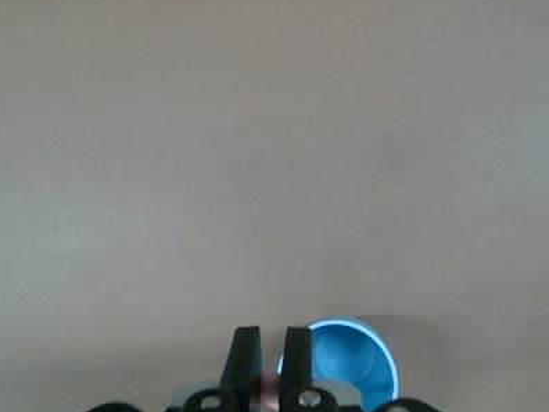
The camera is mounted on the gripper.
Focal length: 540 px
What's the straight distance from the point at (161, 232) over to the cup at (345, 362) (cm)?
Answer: approximately 20.1 cm
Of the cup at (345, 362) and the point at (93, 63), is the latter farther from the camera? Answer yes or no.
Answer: yes
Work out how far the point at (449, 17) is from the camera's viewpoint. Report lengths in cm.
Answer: approximately 46.1 cm
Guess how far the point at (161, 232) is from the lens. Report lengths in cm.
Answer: approximately 49.7 cm
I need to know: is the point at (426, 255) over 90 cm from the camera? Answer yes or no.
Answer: no
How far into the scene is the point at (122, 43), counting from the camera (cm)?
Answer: approximately 51.9 cm
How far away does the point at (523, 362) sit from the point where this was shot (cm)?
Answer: approximately 42.9 cm
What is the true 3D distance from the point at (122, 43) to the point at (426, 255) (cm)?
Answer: approximately 34.7 cm
